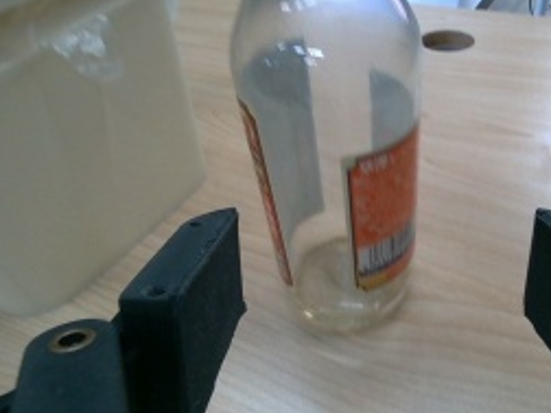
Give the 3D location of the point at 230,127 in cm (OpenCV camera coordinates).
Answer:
(-3.1, -5.7, 35.7)

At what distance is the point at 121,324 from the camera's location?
0.238 ft

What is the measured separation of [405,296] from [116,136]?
0.518ft

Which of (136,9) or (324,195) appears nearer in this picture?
(324,195)

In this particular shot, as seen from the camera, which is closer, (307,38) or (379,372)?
(307,38)

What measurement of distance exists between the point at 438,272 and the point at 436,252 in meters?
0.013

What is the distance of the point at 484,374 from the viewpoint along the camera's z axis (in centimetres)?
18.0

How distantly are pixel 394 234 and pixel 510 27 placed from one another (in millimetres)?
357

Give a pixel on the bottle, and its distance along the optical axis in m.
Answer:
(333, 136), 0.141 m

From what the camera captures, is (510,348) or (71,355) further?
(510,348)

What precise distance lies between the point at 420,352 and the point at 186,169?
171 mm

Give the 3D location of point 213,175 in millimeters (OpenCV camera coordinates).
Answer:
(-39, -20, 314)

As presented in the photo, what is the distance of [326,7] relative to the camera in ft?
0.417

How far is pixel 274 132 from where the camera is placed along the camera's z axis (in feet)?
0.483

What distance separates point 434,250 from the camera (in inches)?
9.24

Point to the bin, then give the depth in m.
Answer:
(20, 136), 0.206 m

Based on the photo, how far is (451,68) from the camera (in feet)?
1.242

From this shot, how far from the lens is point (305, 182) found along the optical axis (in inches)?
6.09

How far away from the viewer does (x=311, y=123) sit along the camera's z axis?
14.0cm
